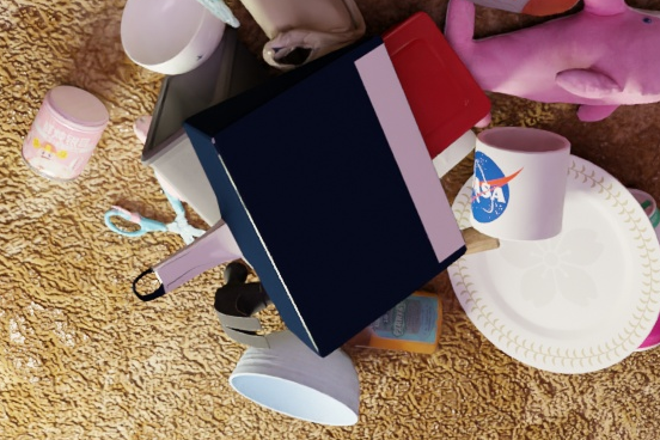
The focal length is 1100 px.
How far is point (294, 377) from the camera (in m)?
1.191
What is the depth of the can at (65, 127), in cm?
111.0
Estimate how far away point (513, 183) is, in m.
1.054
